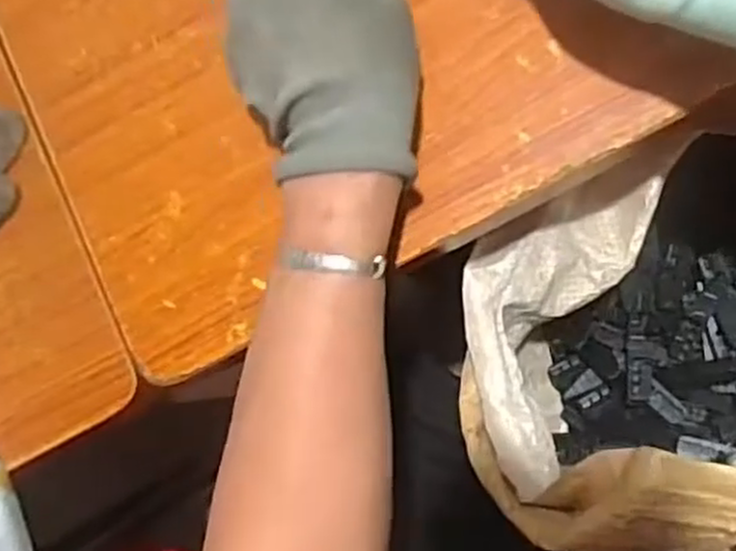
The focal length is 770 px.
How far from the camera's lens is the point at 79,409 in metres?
0.448

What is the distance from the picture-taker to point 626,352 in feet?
1.717

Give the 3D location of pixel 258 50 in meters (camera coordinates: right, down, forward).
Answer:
(-0.047, -0.102, 0.364)

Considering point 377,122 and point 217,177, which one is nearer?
point 377,122

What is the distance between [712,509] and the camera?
314 millimetres

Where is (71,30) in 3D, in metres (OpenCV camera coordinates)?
(-0.167, -0.143, 0.483)

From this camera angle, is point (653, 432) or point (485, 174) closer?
point (485, 174)

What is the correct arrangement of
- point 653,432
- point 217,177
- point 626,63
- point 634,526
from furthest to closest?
point 653,432
point 217,177
point 626,63
point 634,526

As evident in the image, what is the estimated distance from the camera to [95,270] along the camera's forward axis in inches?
18.04

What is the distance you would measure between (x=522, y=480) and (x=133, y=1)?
35.1cm

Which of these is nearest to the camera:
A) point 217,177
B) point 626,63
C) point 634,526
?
point 634,526

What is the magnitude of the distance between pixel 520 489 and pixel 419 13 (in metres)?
0.266

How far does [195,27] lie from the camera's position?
0.459 m

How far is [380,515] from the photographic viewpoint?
352mm

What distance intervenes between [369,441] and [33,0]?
339 mm

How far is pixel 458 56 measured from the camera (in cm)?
41.5

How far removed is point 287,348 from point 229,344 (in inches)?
3.59

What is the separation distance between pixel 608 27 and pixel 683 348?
0.238 metres

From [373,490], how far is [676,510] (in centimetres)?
13.4

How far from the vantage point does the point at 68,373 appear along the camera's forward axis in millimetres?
451

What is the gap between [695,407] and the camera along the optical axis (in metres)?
0.524

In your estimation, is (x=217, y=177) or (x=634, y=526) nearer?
(x=634, y=526)

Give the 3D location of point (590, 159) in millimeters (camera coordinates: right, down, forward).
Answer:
(116, -60, 385)
